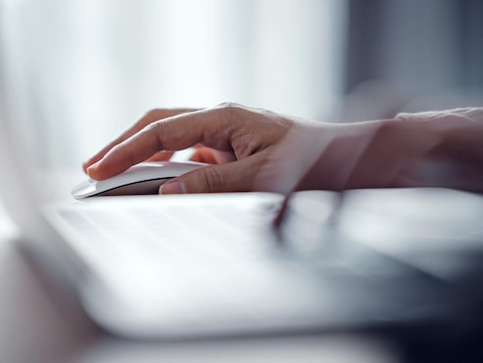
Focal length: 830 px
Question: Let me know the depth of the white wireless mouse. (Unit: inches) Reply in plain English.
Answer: 20 in or so.

